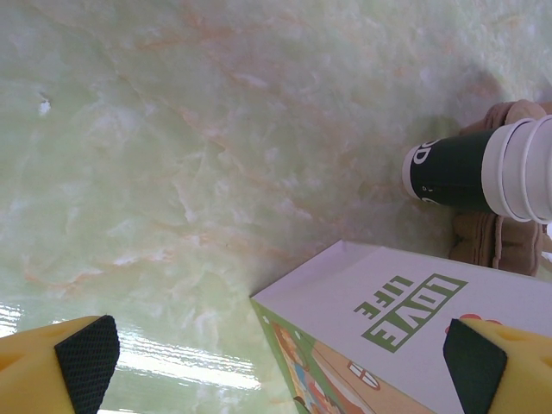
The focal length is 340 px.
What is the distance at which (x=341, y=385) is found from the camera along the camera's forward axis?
0.636 ft

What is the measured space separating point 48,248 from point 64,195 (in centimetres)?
3.6

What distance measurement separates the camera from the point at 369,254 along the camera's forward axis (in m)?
0.282

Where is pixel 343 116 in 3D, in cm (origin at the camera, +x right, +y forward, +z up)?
(6.5, 32.6, 8.7)

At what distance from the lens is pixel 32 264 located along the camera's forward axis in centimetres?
21.2

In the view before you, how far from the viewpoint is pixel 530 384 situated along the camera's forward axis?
66mm

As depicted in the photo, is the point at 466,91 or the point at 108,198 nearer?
the point at 108,198

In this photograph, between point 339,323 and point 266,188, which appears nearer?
point 339,323

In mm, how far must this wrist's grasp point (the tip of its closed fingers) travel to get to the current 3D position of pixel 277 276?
208

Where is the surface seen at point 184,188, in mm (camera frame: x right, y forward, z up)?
(-69, 256, 14)

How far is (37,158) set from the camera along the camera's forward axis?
0.687 ft

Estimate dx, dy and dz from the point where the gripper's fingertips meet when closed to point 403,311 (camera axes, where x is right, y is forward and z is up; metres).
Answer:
(0.072, 0.098, -0.031)

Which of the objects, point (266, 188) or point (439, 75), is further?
point (439, 75)

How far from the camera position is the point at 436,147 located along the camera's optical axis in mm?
338

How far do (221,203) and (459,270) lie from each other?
17.5 centimetres

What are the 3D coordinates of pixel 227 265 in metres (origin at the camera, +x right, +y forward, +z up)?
(-0.040, 0.277, -0.048)

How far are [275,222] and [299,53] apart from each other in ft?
0.493

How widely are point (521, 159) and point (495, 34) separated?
11.23 inches

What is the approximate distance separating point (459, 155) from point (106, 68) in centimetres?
29.7

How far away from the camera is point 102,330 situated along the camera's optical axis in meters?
0.091

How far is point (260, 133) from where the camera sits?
0.283 meters

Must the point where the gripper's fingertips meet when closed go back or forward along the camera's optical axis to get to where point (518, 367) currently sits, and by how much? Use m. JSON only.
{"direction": "back", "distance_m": 0.026}

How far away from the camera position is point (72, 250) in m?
0.222

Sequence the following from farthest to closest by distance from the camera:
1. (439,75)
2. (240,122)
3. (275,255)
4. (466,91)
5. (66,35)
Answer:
(466,91) > (439,75) > (275,255) > (240,122) > (66,35)

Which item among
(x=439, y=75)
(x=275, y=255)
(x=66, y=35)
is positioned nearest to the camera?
(x=66, y=35)

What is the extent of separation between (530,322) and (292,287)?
0.519 ft

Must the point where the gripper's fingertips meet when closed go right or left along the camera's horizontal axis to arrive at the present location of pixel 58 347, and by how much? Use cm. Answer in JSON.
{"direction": "left", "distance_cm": 4.8}
